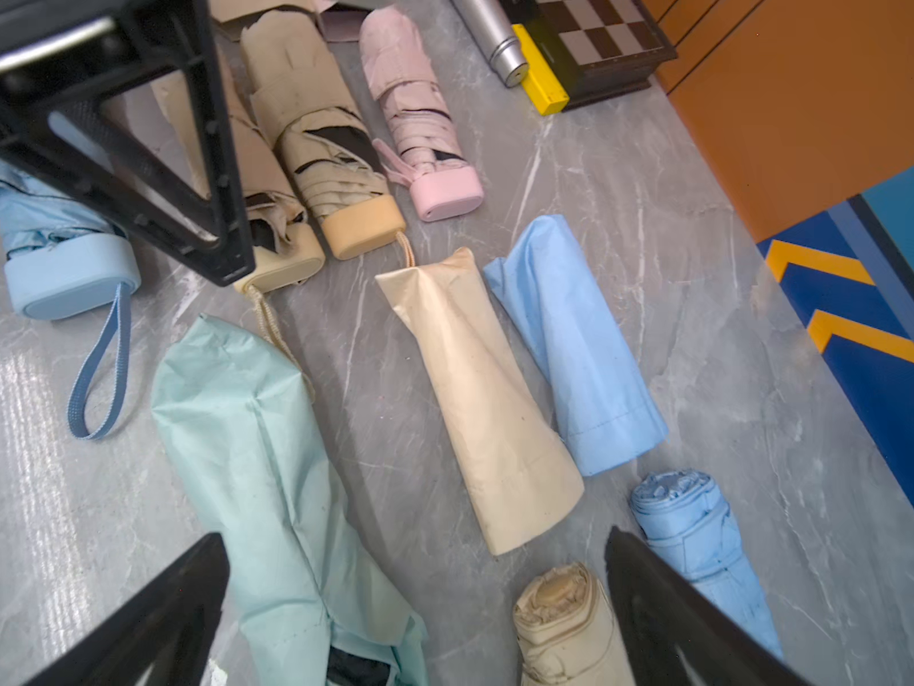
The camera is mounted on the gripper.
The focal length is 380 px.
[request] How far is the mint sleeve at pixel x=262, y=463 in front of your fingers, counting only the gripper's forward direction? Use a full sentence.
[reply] Along where the gripper points, the separation between its tips and the mint sleeve at pixel x=262, y=463 is 7.1cm.
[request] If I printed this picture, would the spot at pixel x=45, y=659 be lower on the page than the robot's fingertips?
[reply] Yes.
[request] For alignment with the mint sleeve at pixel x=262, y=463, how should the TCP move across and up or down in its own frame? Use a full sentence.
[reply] Aligning the claw with the mint sleeve at pixel x=262, y=463 in the tool frame takes 7.3cm to the left and 3.9cm down.
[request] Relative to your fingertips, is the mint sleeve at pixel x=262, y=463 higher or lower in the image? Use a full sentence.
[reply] The mint sleeve at pixel x=262, y=463 is higher in the image.
